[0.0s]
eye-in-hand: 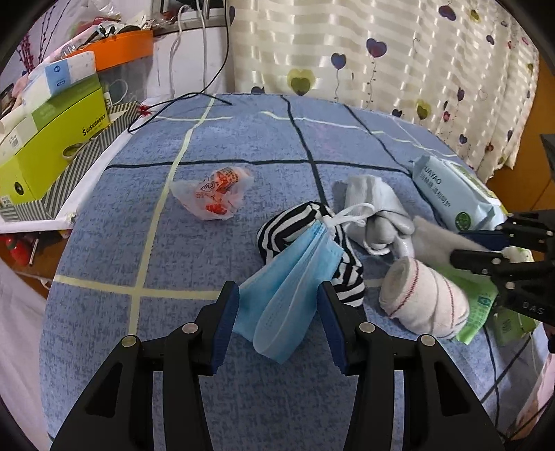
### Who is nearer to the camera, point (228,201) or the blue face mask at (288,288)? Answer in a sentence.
Looking at point (228,201) and the blue face mask at (288,288), what sits nearer the lens is the blue face mask at (288,288).

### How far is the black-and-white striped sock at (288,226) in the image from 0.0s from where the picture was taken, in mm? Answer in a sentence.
The black-and-white striped sock at (288,226) in the image from 0.0s has a depth from the camera of 136 mm.

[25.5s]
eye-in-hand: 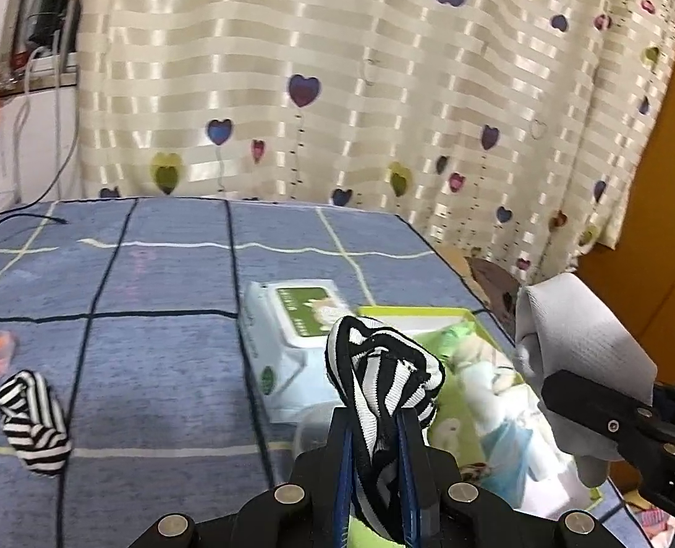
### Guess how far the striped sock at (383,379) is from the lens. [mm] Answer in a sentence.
Measured from the camera, the striped sock at (383,379) is 115 mm away.

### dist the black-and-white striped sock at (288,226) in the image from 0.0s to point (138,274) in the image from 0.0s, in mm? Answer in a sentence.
Point (138,274) in the image from 0.0s lies at a distance from the black-and-white striped sock at (288,226) in the image from 0.0s of about 119 mm.

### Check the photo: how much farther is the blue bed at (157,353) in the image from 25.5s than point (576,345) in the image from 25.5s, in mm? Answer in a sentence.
The camera's distance to the blue bed at (157,353) in the image from 25.5s is greater than its distance to point (576,345) in the image from 25.5s by 189 mm.

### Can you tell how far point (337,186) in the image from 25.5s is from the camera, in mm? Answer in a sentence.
From the look of it, point (337,186) in the image from 25.5s is 755 mm from the camera.

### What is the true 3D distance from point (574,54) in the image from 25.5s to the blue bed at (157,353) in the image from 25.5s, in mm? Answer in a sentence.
The real-world distance between point (574,54) in the image from 25.5s and the blue bed at (157,353) in the image from 25.5s is approximately 996 mm.

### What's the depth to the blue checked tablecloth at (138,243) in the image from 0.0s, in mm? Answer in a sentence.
The distance between the lens and the blue checked tablecloth at (138,243) in the image from 0.0s is 154 mm.

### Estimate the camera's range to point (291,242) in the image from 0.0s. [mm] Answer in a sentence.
Looking through the camera, point (291,242) in the image from 0.0s is about 131 mm away.

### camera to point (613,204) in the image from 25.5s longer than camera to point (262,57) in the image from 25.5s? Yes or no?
Yes

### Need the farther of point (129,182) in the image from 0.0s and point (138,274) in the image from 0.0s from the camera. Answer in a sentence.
Of point (129,182) in the image from 0.0s and point (138,274) in the image from 0.0s, the camera is farther from point (129,182) in the image from 0.0s.

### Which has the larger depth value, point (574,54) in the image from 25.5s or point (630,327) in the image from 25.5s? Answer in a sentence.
For point (574,54) in the image from 25.5s versus point (630,327) in the image from 25.5s, the deeper object is point (630,327) in the image from 25.5s.

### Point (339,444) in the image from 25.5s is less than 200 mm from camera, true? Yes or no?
Yes

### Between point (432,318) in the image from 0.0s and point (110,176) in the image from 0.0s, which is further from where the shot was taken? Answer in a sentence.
Of point (110,176) in the image from 0.0s and point (432,318) in the image from 0.0s, the camera is farther from point (110,176) in the image from 0.0s.

